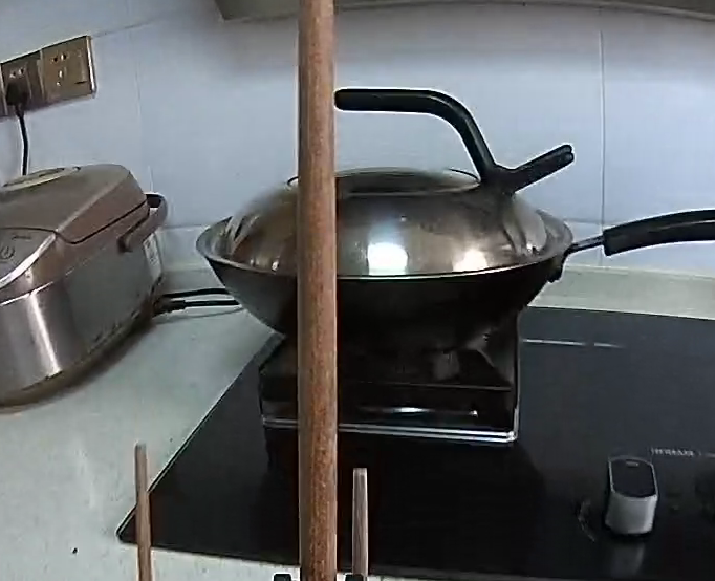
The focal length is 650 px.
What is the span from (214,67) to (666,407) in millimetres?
681

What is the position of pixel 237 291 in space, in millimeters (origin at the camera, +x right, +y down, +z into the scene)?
(-92, -1, 496)

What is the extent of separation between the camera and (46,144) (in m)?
0.92

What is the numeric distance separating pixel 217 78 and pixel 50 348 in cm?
42.8

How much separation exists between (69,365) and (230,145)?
38.2 centimetres

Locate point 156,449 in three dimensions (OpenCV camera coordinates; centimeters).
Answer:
(-17.3, 13.3, 52.5)

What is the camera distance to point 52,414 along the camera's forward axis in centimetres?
60.5

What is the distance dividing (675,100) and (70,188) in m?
0.72

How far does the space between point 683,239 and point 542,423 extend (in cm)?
19.5

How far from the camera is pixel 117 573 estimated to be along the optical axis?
377 mm

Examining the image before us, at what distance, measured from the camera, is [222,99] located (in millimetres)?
842

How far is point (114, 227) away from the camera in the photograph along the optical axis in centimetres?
69.7

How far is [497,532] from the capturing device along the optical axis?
1.286ft

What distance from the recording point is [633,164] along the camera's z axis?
29.76 inches

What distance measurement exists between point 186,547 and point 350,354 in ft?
0.67

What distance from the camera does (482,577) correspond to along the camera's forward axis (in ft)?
1.17

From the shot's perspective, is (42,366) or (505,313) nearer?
(505,313)

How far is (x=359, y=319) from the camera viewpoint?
45.2 cm

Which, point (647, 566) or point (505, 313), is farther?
point (505, 313)

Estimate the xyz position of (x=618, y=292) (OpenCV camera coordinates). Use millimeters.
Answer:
(329, -10, 779)

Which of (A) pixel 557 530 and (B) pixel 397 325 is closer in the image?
(A) pixel 557 530

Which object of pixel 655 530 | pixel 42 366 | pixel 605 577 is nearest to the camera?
pixel 605 577

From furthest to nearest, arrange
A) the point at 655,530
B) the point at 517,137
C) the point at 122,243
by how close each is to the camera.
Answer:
the point at 517,137
the point at 122,243
the point at 655,530
